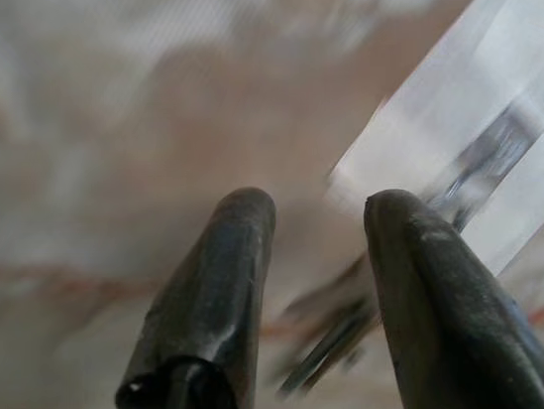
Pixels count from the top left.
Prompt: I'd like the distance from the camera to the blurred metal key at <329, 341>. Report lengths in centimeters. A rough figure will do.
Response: 15

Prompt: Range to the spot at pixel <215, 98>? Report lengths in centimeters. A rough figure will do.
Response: 11

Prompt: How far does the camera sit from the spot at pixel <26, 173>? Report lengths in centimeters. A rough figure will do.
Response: 10

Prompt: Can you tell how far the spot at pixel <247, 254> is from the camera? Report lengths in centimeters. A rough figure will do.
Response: 7

